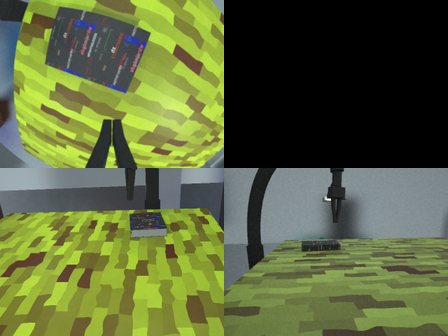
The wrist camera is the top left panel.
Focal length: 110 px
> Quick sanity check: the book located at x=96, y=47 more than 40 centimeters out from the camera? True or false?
False.
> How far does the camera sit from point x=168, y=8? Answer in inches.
7.9 inches.
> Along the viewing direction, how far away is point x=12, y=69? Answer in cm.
112.8 centimeters.
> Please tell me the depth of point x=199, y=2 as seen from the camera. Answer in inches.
7.0 inches.
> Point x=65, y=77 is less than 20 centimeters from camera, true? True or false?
False.
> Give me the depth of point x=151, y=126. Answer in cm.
32.2 centimeters.
